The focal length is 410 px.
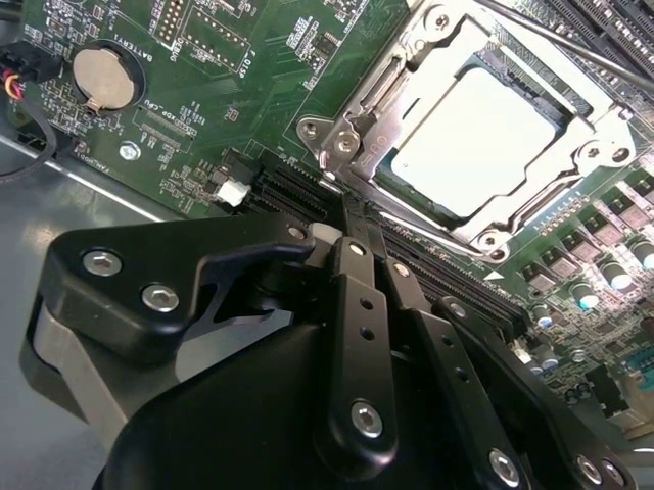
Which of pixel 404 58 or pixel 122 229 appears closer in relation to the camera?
pixel 122 229

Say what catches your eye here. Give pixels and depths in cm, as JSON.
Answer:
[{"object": "green circuit board", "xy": [203, 153], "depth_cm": 15.2}, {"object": "round silver coin battery", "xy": [102, 77], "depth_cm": 13.2}, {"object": "cpu cover", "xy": [353, 137], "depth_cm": 13.7}]

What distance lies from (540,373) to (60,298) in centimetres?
21.3

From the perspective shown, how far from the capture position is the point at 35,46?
5.19 inches

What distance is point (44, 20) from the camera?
0.421 ft

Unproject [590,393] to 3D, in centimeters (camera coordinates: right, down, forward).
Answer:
(14.2, 8.0, 21.4)

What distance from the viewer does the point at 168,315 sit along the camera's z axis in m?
0.07

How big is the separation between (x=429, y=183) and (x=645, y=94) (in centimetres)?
7.2

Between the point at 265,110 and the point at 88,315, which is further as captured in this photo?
the point at 265,110

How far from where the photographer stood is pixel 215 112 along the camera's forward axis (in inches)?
5.61

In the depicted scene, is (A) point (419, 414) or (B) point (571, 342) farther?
(B) point (571, 342)

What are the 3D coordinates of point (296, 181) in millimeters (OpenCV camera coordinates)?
(-11, -23, 152)

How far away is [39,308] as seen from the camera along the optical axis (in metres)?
0.07

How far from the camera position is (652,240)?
0.16 metres

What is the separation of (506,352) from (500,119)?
73mm

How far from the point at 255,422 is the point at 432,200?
0.11 metres

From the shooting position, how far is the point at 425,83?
12.5 centimetres

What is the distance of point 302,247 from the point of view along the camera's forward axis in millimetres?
106
